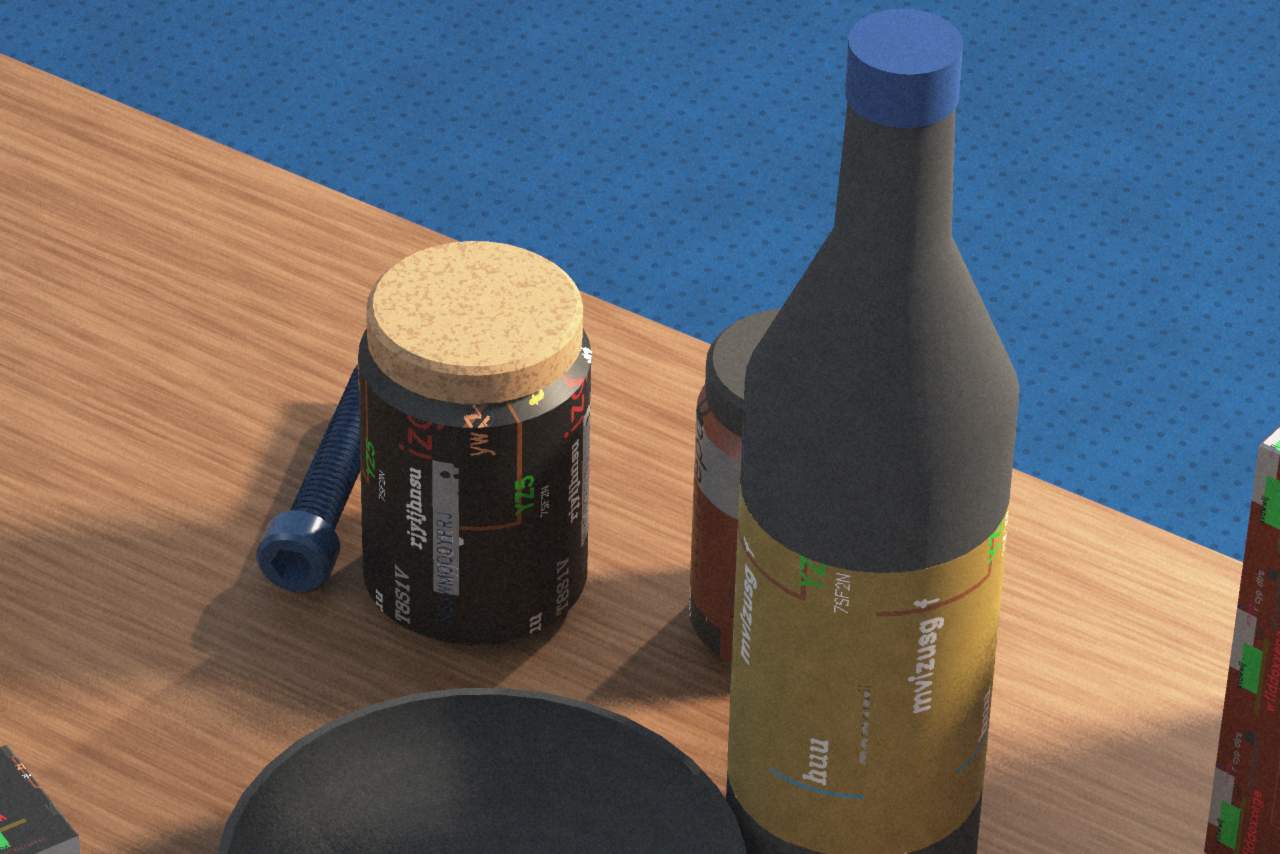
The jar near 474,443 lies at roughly 4.7 feet from the camera.
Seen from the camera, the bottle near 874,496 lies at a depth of 4.2 feet.
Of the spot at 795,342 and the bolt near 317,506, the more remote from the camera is the bolt near 317,506.
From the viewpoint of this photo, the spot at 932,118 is 4.0 feet away.
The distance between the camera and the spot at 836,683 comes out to 4.3 feet.
